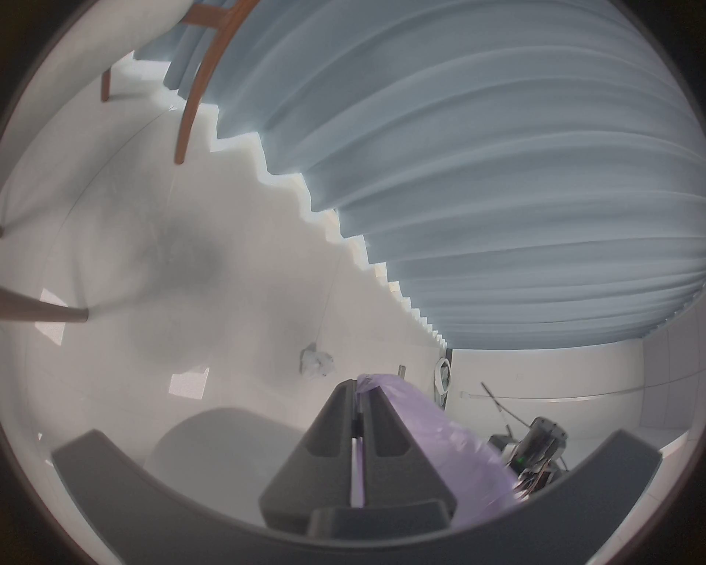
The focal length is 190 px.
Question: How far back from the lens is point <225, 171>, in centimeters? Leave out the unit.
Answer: 43.5

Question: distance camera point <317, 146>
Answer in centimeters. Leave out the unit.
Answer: 45.0

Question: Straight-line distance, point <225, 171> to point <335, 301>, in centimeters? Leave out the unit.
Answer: 58.9

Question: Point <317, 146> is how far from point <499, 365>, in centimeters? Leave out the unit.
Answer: 269.8

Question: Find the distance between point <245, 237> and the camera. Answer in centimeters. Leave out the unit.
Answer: 49.0

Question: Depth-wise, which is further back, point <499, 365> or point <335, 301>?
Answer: point <499, 365>

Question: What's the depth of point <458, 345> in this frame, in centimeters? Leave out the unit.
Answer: 209.8

